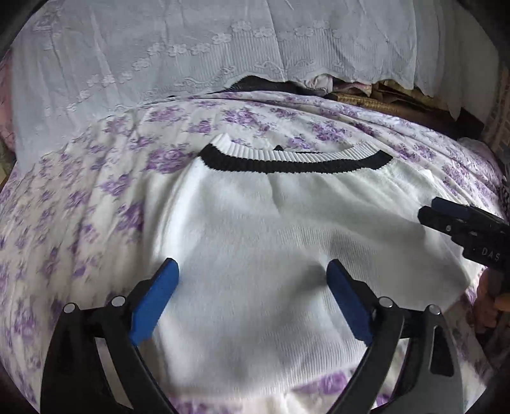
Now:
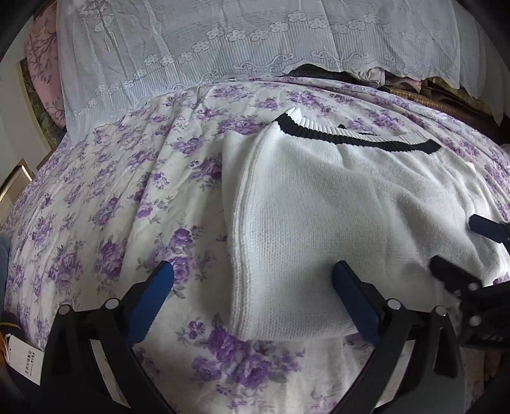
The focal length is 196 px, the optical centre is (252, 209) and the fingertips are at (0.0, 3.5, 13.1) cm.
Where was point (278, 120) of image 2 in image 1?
[202, 153]
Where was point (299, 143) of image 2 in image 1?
[223, 180]
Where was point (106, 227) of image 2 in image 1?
[51, 282]
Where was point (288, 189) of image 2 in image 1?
[203, 248]
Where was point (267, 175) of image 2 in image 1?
[183, 232]
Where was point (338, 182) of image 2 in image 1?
[259, 233]
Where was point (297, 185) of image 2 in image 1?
[212, 242]
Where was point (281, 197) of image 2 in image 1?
[197, 260]
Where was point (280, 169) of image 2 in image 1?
[197, 222]
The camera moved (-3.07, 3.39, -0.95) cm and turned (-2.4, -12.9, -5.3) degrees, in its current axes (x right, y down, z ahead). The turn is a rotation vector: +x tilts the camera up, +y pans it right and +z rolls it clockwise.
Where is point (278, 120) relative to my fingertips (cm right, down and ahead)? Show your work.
Match in image 1: (202, 153)
Lens distortion: too large to triangulate
Depth by eye ≈ 21.0 cm
Right of the camera ≈ 3.0 cm
Down from the camera ≈ -10.4 cm
Offset = (right, down, depth) − fingertips = (3.0, -10.4, 21.0) − (0.0, 3.5, 13.1) = (3.0, -13.9, 7.9) cm
Between the fingers? no
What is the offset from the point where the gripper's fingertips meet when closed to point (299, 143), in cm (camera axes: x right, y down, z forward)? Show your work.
Match in image 1: (223, 180)
Lens distortion: too large to triangulate
Depth by eye ≈ 19.2 cm
Right of the camera ≈ 4.8 cm
Down from the camera ≈ -6.9 cm
Offset = (right, down, depth) − fingertips = (4.8, -6.9, 19.2) − (0.0, 3.5, 13.1) = (4.8, -10.4, 6.1) cm
Between the fingers? no
